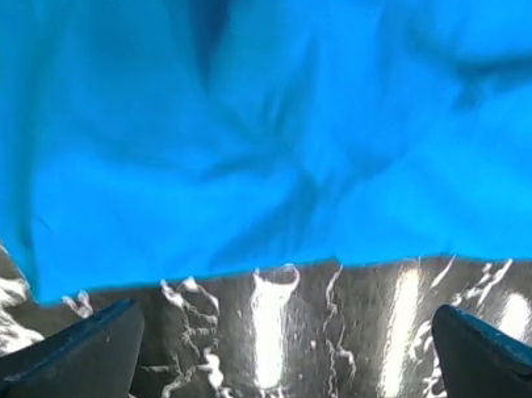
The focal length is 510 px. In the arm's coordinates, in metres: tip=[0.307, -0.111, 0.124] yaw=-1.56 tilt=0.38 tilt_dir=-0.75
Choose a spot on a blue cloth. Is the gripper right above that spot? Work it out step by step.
Blue cloth: pixel (226, 101)
Going straight down, the gripper lands at: (229, 168)
Offset right in the picture ≈ 0.000 m
Offset up in the picture ≈ 0.031 m
Picture right, in the arm's axes = (cos(yaw), sin(yaw)) = (cos(-1.56), sin(-1.56)) = (0.011, -1.000)
Picture up, in the arm's axes = (-sin(yaw), cos(yaw)) = (1.000, 0.011)
Move = offset right × picture right + offset up × picture up = 0.000 × (0.011, -1.000) + 0.031 × (1.000, 0.011) = (0.031, 0.000) m
Goal = tip + move = (0.307, -0.111) + (0.031, 0.000) = (0.338, -0.111) m
Distance to move = √(0.031² + 0.000²) = 0.031 m
Lined up (within 0.02 m)? 0.031 ≥ 0.02, so no
